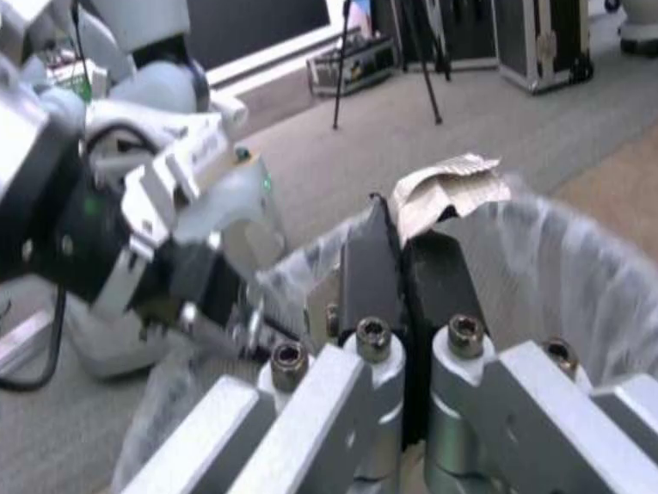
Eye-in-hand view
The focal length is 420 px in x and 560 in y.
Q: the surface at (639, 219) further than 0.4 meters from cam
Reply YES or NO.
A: YES
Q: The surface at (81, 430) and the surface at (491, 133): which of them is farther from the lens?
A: It would be the surface at (491, 133).
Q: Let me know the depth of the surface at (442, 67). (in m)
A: 2.42 meters from the camera.
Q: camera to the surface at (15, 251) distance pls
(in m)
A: It's about 0.17 meters away.
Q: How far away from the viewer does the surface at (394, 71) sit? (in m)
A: The depth is 3.04 meters.
